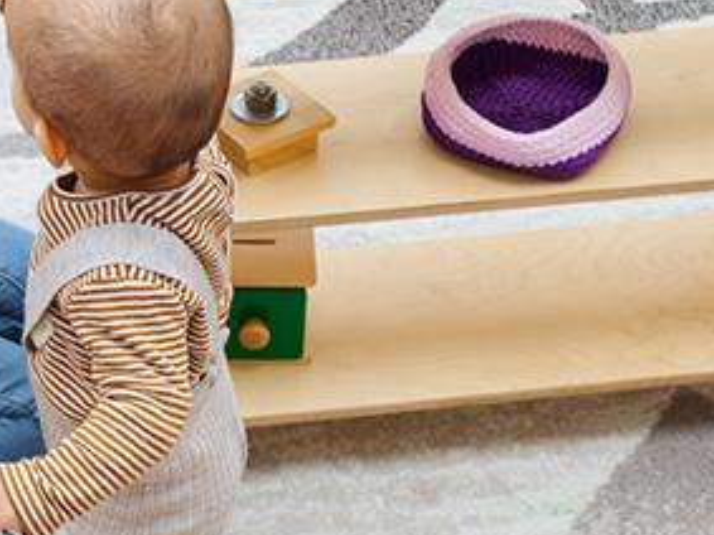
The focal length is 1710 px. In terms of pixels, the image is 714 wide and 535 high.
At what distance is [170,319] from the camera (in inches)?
46.0

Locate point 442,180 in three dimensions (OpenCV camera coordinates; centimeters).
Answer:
(8, -8, 167)

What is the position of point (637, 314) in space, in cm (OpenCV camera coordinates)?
(30, 5, 193)

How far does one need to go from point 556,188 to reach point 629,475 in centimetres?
37

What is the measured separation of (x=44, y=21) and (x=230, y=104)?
597 mm

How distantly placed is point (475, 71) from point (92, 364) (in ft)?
2.41

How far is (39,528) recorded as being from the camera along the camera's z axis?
3.74 ft

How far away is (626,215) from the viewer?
7.25 ft

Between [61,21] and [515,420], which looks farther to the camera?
[515,420]

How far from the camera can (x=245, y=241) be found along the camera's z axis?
167cm

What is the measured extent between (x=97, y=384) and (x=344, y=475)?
66cm

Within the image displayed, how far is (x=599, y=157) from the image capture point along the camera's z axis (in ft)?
5.60

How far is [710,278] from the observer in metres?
1.98

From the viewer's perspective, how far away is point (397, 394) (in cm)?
179

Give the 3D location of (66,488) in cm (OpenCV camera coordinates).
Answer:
(-20, 15, 115)

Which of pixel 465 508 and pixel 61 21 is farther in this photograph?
pixel 465 508

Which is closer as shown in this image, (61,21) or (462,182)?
(61,21)

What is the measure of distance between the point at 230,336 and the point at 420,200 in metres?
0.25

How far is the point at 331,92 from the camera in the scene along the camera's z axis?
179cm

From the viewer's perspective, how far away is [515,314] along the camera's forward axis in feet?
6.26

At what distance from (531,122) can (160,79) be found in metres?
0.72
